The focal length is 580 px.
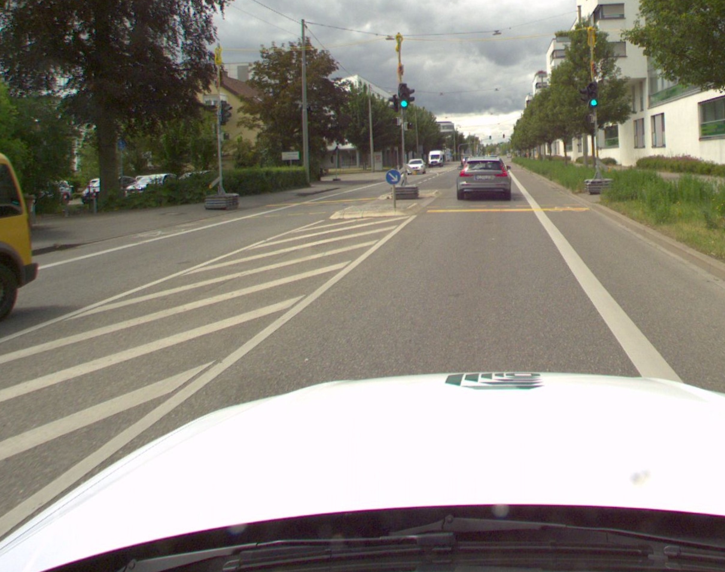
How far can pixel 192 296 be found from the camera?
7.38 m

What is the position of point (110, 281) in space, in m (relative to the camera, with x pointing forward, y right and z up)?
(9.03, -3.32, 0.15)

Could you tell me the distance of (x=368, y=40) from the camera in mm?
20372

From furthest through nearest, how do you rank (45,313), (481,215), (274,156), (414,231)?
(274,156) → (481,215) → (414,231) → (45,313)

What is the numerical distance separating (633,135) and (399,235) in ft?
132

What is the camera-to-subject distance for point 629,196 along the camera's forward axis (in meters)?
15.0

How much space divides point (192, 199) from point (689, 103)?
26.8 m

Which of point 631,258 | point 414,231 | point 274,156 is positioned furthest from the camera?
point 274,156

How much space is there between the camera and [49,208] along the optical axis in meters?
7.68

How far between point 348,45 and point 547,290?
1674 cm

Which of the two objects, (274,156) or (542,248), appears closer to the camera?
(542,248)

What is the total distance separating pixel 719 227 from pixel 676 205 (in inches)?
148

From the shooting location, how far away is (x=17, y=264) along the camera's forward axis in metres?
7.35

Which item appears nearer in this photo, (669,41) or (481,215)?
(669,41)

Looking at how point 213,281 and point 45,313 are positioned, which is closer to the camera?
point 45,313

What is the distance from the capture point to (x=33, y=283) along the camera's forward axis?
7618mm

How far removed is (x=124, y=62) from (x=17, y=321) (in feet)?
82.4

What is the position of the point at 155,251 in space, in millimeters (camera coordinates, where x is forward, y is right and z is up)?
(12226, -3793, 756)

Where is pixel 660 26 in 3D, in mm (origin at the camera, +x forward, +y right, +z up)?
(8632, 5088, 4305)

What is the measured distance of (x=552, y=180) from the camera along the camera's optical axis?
28299 millimetres

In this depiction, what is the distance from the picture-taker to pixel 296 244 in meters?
11.1

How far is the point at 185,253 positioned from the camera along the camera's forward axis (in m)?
11.4

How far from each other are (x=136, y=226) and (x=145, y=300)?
37.8 ft
